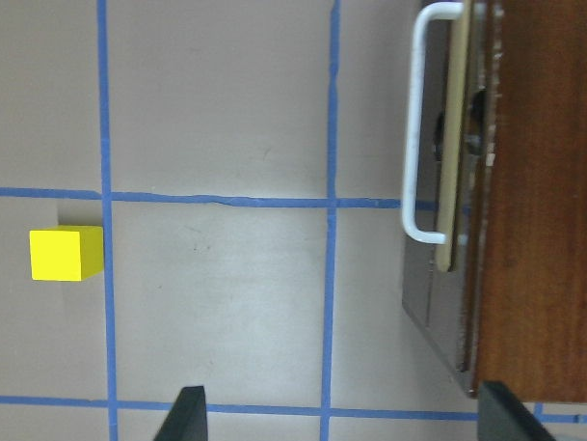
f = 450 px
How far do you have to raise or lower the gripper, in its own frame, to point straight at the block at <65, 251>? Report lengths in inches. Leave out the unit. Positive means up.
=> 0.5
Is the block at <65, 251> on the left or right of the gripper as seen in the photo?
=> left
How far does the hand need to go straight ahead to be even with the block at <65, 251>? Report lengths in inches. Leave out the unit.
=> 10.6
